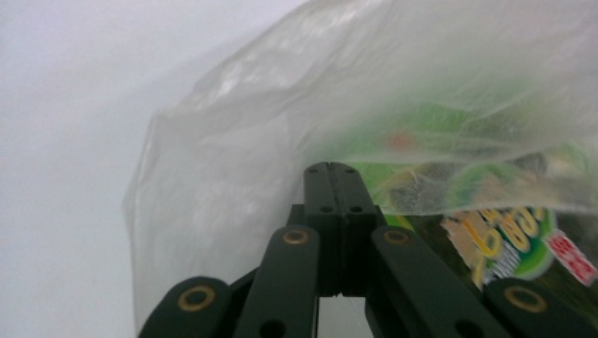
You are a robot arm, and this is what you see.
### If I'm looking through this camera, how far away is the point at 511,235? Use a full sentence.
The point at 511,235 is at a depth of 4.8 inches.

### Of the point at 109,141 and the point at 179,178, which has the smaller depth? Use a full sentence.
In this photo, of the point at 109,141 and the point at 179,178, the one closer to the camera is the point at 179,178.

### For the point at 208,95 and the point at 215,262, which is farther from the camera? Use a full sentence.
Comparing the point at 208,95 with the point at 215,262, the object at greater depth is the point at 208,95.

